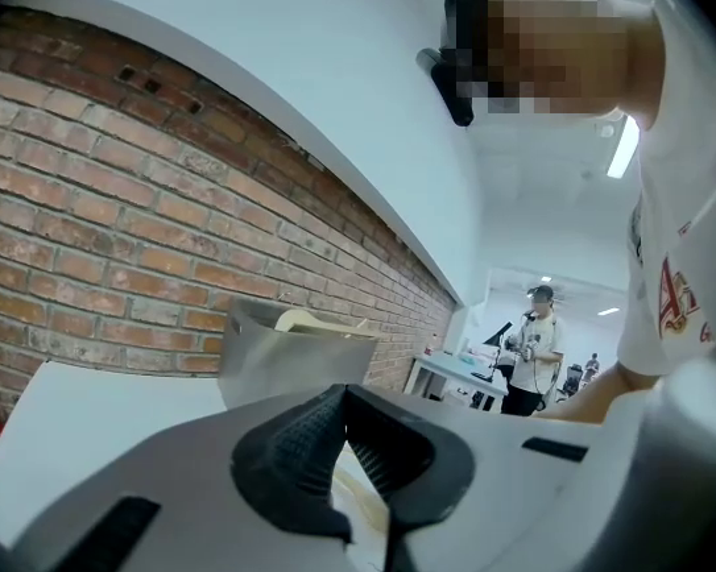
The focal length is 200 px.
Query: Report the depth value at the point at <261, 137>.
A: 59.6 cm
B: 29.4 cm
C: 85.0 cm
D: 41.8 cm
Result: D
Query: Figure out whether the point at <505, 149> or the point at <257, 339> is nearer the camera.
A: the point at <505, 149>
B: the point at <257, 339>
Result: B
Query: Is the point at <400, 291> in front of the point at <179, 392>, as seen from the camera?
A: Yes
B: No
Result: B
